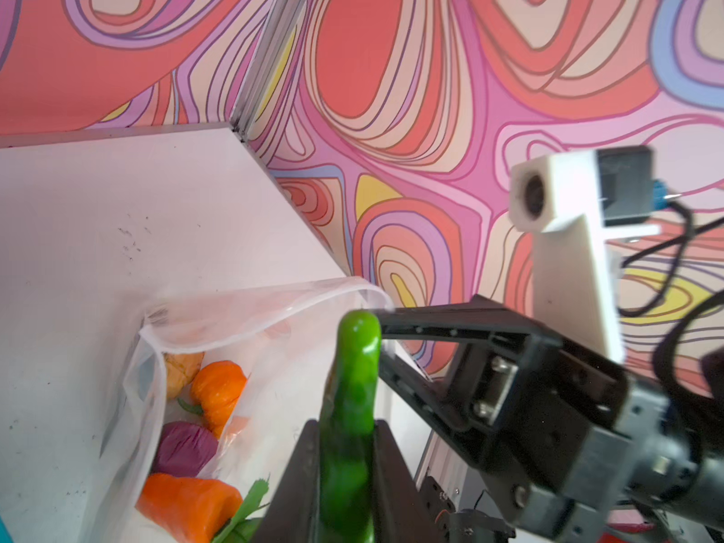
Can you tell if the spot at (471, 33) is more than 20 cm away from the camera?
yes
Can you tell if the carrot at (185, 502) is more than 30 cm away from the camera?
no
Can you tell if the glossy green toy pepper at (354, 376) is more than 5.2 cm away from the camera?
yes
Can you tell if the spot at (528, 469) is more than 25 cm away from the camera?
no
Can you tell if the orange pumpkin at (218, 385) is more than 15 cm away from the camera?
yes
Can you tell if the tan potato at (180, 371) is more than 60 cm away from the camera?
no
